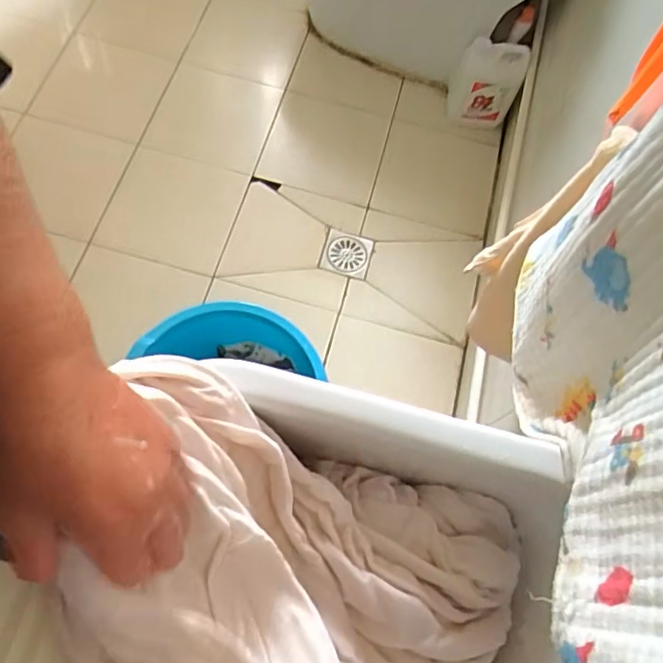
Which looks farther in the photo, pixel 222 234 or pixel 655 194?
pixel 222 234

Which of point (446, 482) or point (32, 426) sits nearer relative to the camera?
point (32, 426)

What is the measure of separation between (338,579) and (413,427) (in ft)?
0.429

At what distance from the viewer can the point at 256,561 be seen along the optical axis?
1.274 feet

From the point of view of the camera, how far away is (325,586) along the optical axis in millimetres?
444

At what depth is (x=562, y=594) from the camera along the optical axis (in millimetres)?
340

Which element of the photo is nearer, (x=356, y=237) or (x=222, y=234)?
(x=356, y=237)

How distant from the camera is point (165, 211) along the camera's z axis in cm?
152.4

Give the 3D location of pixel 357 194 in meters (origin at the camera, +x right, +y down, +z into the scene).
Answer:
(0.064, -0.342, 1.425)

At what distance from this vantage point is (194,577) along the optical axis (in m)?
0.370

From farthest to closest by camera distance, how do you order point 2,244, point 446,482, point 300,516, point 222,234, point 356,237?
point 222,234, point 356,237, point 446,482, point 300,516, point 2,244

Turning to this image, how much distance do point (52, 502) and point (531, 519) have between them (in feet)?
1.368

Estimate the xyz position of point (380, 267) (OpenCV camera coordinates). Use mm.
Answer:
(116, -151, 1365)

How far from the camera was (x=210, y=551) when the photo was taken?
37.0 centimetres

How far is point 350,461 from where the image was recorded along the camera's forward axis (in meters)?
0.529

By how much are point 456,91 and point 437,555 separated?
4.390 feet

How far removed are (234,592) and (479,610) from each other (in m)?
0.223

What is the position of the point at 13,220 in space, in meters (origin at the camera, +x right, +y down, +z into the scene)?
(-0.147, -0.051, 0.264)

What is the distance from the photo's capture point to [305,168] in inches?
56.56

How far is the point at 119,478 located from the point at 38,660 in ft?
0.490

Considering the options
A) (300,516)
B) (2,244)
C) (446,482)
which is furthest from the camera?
(446,482)

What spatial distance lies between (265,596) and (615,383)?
0.944 feet

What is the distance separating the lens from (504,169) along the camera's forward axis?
58.23 inches
